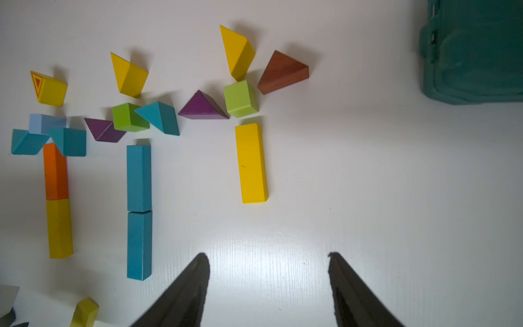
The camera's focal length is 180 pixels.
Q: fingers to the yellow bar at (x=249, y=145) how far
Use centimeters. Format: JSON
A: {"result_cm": 14.7}
